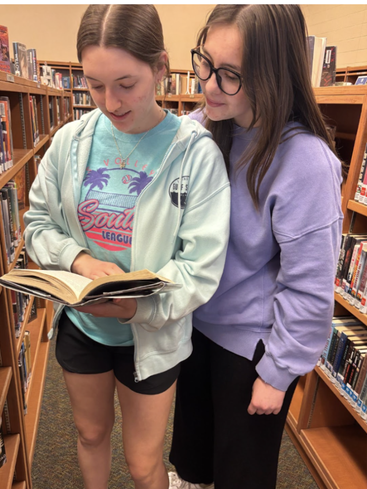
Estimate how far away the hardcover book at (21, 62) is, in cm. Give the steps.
Opposite edges: (20, 43), (21, 77)
Real size ≈ 24.8 cm
Size in the image = √((21 - 20)² + (77 - 43)²) = 34 px
Focal length ≈ 450 px
Distance = focal length · real size / size in the image = 450 · 24.8 / 34 = 328.2 cm
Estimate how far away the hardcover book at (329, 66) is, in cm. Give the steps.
Opposite edges: (332, 46), (327, 86)
Real size ≈ 20.2 cm
Size in the image = √((332 - 327)² + (86 - 46)²) = 40 px
Distance = focal length · real size / size in the image = 450 · 20.2 / 40 = 227.2 cm
